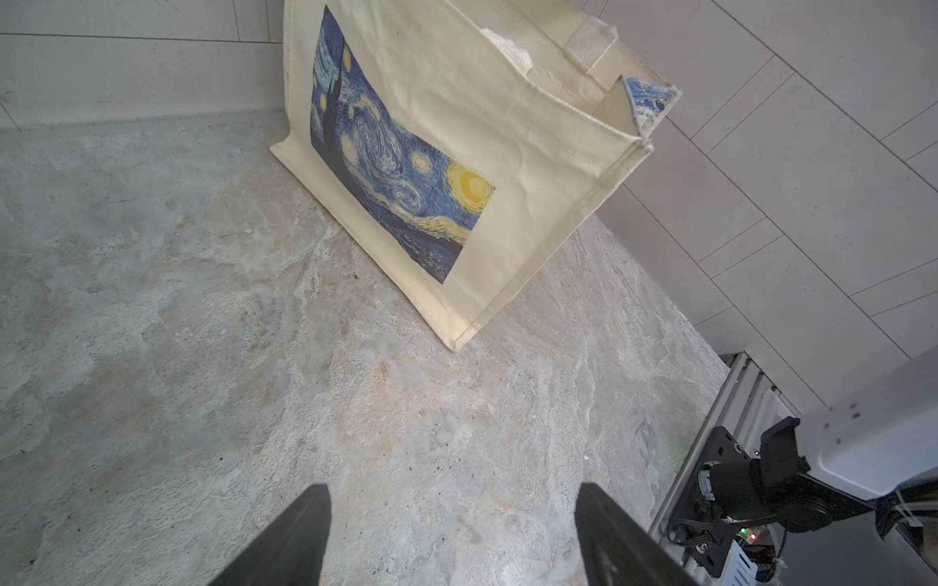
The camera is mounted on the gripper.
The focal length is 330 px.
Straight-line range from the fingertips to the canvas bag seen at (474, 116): 21 cm.
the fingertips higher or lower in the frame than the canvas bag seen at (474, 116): Lower.
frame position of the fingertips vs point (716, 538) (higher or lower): Higher.
